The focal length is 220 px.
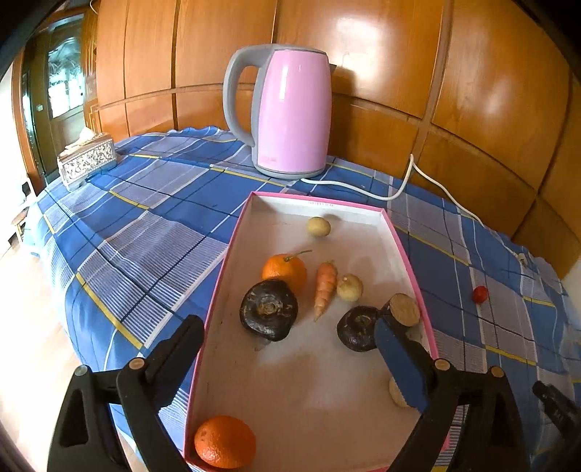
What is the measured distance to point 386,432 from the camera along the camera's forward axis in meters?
0.119

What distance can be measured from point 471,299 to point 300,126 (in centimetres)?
37.2

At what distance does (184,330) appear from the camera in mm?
88

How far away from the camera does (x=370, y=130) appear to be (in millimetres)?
428

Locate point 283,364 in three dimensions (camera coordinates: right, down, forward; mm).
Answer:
(-4, 88, 161)

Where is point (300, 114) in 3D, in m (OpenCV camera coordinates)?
(0.019, -0.218, 0.305)

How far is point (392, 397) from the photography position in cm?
14.2

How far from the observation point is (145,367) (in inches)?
2.44

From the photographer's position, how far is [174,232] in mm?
261

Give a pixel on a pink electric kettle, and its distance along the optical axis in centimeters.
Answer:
(291,108), 29.6 centimeters

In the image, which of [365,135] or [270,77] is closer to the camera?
[270,77]

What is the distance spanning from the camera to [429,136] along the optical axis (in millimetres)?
376

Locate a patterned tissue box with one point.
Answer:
(86, 161)

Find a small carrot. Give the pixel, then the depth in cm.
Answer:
[325,287], 20.2 cm

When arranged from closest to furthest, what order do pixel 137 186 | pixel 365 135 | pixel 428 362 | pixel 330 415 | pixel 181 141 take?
pixel 428 362
pixel 330 415
pixel 137 186
pixel 365 135
pixel 181 141

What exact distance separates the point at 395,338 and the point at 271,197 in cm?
24.0

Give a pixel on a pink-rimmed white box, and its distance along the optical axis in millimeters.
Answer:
(366, 251), 263 millimeters

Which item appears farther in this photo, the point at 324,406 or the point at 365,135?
the point at 365,135

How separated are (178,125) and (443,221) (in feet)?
2.761

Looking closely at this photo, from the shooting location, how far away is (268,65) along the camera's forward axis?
255 millimetres

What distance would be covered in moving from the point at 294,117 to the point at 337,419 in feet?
1.255
